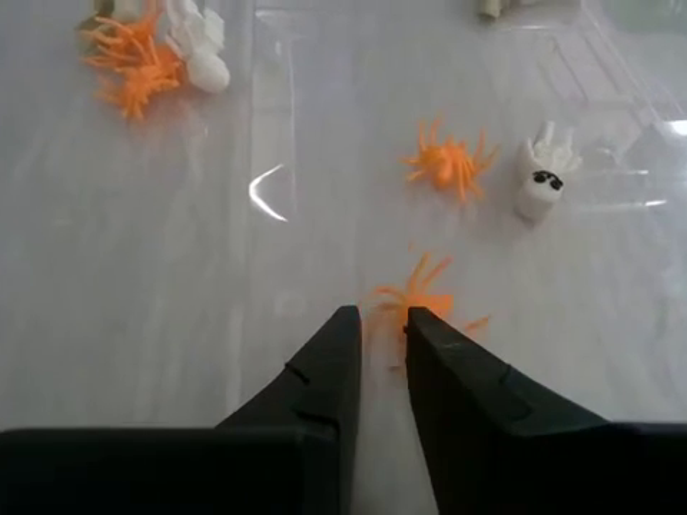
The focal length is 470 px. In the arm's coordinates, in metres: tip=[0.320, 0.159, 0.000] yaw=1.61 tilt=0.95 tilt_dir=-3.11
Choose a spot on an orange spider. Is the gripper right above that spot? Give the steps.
Orange spider: pixel (441, 162)
Where the gripper would land: (389, 343)
Gap right in the picture ≈ 0.018 m
Gap up in the picture ≈ 0.059 m
Picture right, in the arm's axes = (cos(yaw), sin(yaw)) = (cos(1.61), sin(1.61)) = (-0.039, 0.999)
Picture up, in the arm's axes = (-sin(yaw), cos(yaw)) = (-0.999, -0.039)
Move = gap right × picture right + gap up × picture up = 0.018 × (-0.039, 0.999) + 0.059 × (-0.999, -0.039) = (-0.060, 0.016) m
Target = tip + move = (0.320, 0.159) + (-0.060, 0.016) = (0.260, 0.175) m
Length of the move = √((-0.060)² + 0.016²) = 0.062 m
Lined up (within 0.02 m)? 0.062 ≥ 0.02, so no
